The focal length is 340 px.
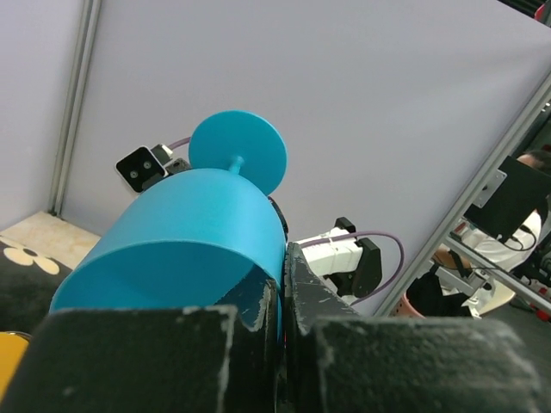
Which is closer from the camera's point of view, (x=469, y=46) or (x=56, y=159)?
(x=469, y=46)

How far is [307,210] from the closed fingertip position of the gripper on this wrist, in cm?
78.2

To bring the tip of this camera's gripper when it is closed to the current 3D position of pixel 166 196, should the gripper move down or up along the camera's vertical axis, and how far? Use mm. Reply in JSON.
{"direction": "up", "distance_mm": 23}

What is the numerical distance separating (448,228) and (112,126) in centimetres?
94.6

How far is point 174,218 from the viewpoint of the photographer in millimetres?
113

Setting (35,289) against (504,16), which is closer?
(35,289)

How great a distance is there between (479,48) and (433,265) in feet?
2.331

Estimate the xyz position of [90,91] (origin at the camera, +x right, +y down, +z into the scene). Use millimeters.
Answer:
(-491, -300, 866)

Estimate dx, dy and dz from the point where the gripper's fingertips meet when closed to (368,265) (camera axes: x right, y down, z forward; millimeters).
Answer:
(146, 77, 404)

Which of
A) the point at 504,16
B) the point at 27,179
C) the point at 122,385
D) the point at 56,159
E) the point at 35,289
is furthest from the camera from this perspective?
the point at 56,159

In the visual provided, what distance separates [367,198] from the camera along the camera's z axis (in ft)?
2.942

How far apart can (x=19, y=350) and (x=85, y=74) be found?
76.7 cm

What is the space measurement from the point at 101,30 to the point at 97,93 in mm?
151

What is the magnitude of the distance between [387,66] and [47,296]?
32.28 inches

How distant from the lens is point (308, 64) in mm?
783

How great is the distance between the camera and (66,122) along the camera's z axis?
0.887 metres

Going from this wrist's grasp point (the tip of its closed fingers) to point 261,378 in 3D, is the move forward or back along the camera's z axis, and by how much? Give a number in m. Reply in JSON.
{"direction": "back", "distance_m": 0.088}

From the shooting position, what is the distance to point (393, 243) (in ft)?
3.077

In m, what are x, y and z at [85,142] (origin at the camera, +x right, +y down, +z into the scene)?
(-0.537, -0.179, 0.923)

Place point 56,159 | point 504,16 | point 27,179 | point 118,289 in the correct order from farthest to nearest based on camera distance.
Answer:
point 56,159, point 27,179, point 504,16, point 118,289

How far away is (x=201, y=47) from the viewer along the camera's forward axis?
0.797 metres

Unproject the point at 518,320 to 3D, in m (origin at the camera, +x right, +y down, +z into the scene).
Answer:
(2.691, 1.279, 3.747)

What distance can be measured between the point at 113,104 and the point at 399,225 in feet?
2.718

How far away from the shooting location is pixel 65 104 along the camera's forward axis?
0.868m

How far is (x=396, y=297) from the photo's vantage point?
1000 millimetres

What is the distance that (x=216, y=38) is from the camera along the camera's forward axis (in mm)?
785

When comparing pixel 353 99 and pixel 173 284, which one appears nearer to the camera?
pixel 173 284
